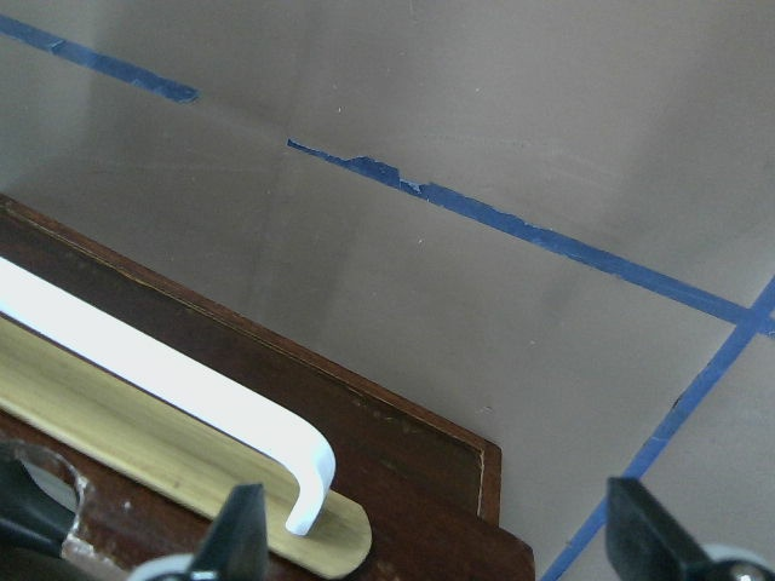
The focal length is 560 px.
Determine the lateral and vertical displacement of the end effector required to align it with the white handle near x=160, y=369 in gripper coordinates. 0.079 meters to the left; 0.034 meters up.
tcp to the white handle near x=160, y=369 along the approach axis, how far 0.008 meters.
